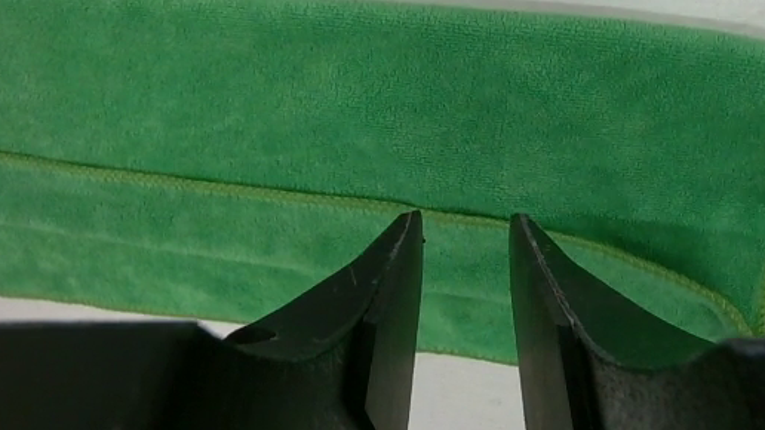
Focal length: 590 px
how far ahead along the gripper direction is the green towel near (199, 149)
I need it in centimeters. 6.6
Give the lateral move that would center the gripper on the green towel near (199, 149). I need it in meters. left: 0.105
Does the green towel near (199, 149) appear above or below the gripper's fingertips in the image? above
